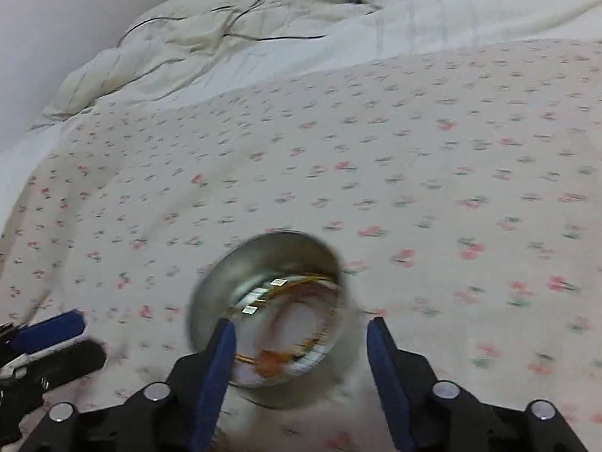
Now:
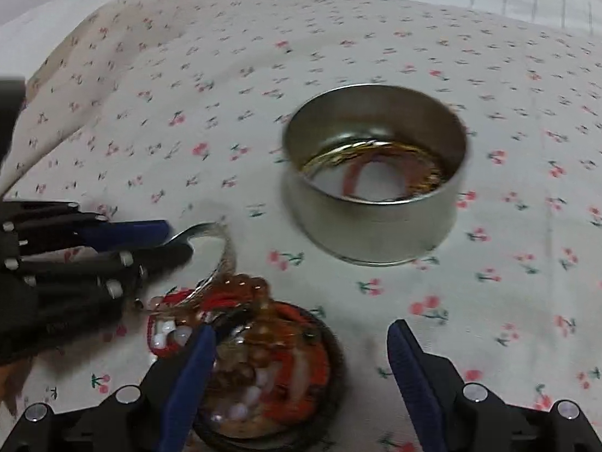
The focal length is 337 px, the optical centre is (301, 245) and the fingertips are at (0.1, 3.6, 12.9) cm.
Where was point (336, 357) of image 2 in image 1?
out of view
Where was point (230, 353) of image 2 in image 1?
out of view
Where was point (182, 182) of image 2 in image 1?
[136, 347]
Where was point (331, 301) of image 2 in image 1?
[265, 445]
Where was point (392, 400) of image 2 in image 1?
out of view
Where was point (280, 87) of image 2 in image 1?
[199, 231]
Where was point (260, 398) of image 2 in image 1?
out of view
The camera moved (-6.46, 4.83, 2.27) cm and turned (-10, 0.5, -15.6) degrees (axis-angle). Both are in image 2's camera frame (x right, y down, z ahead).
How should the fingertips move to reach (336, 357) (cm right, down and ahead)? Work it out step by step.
In image 1: out of view, so can't triangulate
Depth ≈ 14.3 cm
Right of the camera ≈ 1.6 cm
Down from the camera ≈ 5.0 cm
Offset = (right, down, depth) - fingertips = (1.6, 5.0, 14.3) - (0.1, 3.6, 12.9) = (1.5, 1.4, 1.4) cm
Between the fingers? maybe
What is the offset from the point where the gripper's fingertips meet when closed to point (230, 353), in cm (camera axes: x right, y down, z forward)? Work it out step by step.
In image 1: out of view, so can't triangulate
Depth ≈ 14.8 cm
Right of the camera ≈ -3.3 cm
Down from the camera ≈ 5.0 cm
Offset = (right, down, depth) - fingertips = (-3.3, 5.0, 14.8) - (0.1, 3.6, 12.9) = (-3.4, 1.4, 1.9) cm
Between the fingers? no
